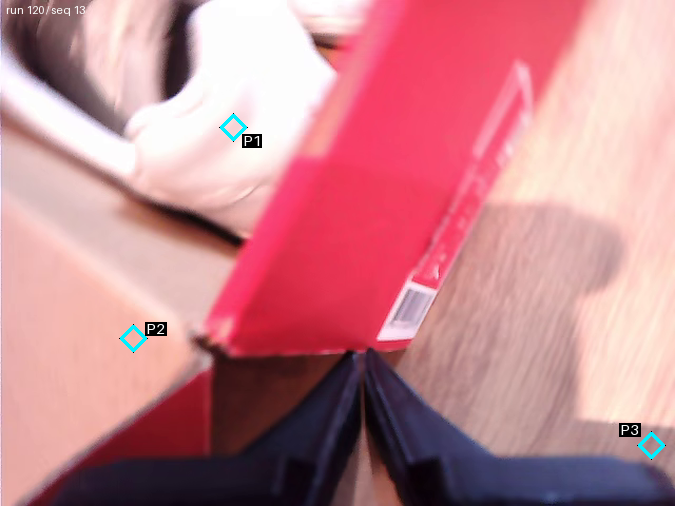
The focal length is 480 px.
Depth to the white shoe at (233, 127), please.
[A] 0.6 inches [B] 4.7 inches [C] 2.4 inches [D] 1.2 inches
B
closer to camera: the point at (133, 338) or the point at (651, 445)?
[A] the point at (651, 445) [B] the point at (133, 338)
B
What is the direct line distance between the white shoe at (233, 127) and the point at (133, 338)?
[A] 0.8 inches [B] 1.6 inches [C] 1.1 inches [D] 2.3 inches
D
